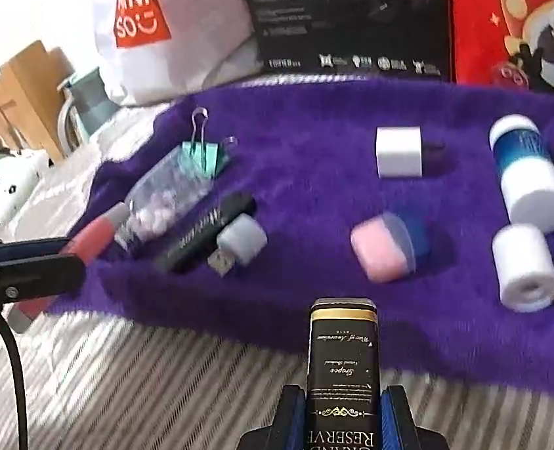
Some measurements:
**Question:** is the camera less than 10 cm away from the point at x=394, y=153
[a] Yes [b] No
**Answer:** [b]

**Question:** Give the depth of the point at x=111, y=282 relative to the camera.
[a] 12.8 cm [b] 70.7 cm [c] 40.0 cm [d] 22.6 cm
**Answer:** [d]

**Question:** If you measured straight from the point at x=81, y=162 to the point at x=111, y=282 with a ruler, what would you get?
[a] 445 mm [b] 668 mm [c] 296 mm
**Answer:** [c]

